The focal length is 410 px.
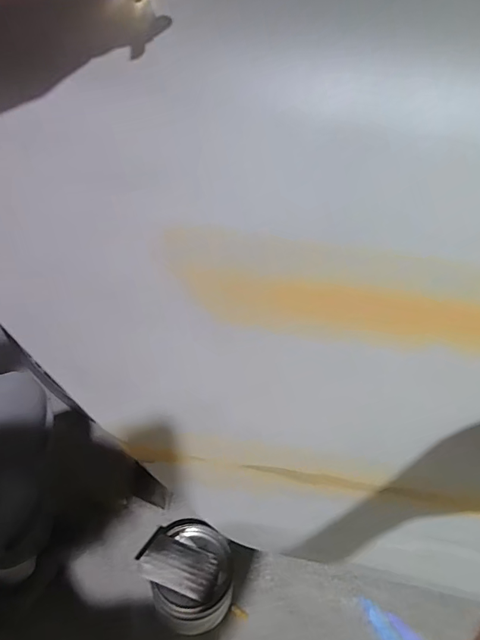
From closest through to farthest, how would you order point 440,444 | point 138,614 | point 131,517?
1. point 440,444
2. point 138,614
3. point 131,517

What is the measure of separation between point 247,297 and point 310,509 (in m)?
0.265

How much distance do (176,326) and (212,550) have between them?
0.611 metres

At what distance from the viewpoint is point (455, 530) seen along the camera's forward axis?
0.401 meters

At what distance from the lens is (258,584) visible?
0.771 metres

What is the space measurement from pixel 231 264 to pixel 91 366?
0.507ft

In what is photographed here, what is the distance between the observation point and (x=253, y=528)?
1.512 ft

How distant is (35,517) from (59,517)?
0.768 feet

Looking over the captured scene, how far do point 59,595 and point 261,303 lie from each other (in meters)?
0.772

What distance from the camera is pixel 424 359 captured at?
0.291 metres

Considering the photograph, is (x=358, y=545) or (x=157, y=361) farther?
(x=358, y=545)

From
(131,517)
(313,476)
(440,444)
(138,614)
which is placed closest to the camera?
(440,444)

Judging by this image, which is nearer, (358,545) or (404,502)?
(404,502)

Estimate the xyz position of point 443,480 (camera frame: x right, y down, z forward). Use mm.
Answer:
(173, 139, 354)

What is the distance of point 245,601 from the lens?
2.459 ft

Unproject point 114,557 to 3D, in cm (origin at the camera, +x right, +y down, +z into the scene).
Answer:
(-25.3, 47.9, 78.5)

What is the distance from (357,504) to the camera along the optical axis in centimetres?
40.0

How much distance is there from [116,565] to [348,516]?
1.897ft

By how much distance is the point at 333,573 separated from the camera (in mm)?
795

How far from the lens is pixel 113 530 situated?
0.823m

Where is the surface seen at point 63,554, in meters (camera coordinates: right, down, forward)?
(-0.352, 0.468, 0.770)

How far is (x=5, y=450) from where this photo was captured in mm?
490

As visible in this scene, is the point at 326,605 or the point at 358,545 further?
the point at 326,605
